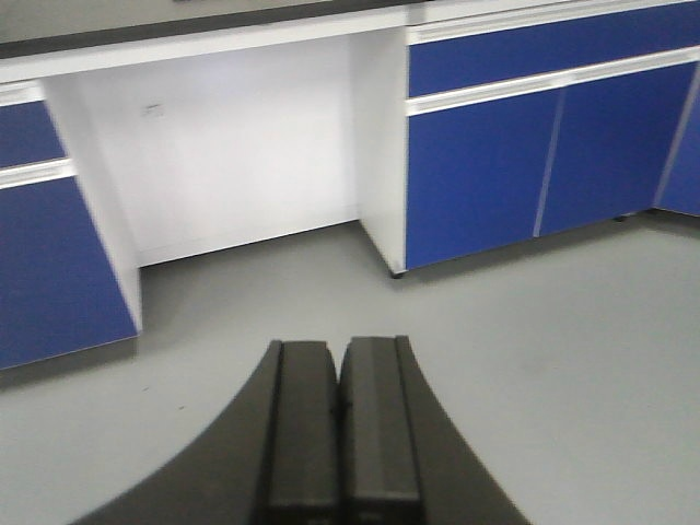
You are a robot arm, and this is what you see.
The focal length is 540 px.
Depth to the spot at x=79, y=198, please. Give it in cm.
About 102 centimetres.

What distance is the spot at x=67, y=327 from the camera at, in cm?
About 117 centimetres.

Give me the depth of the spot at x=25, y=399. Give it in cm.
I'd say 122 centimetres.

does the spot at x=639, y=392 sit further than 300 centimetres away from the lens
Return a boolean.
false

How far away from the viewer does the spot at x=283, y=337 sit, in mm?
Looks like 1347 millimetres.

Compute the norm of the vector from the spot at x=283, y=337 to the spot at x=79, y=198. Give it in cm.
I'd say 58 centimetres.

